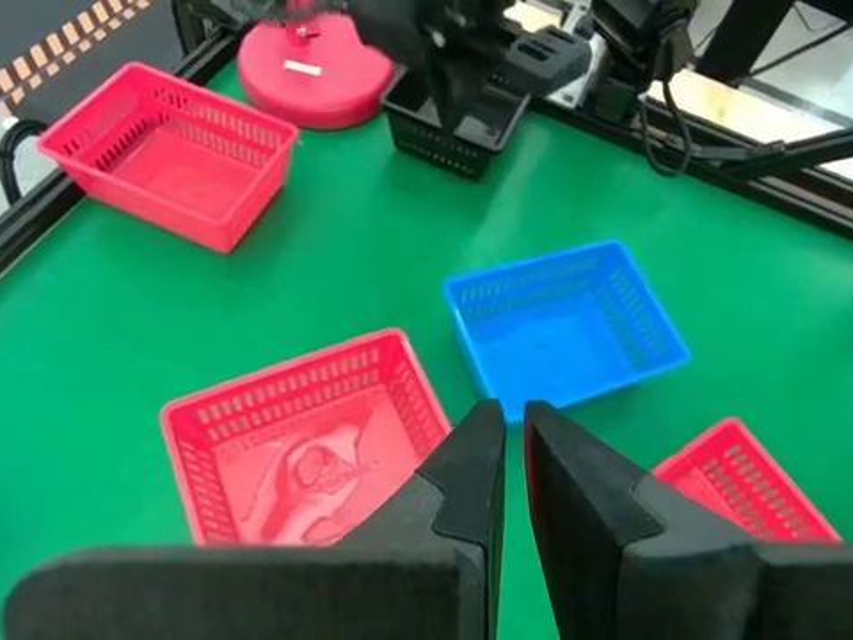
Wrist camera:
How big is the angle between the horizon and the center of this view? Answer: 60 degrees
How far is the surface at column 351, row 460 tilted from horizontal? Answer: 0 degrees
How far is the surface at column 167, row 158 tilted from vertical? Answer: 88 degrees
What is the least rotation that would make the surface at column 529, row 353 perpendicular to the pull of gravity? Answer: 0 degrees
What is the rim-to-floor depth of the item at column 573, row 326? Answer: 55 millimetres
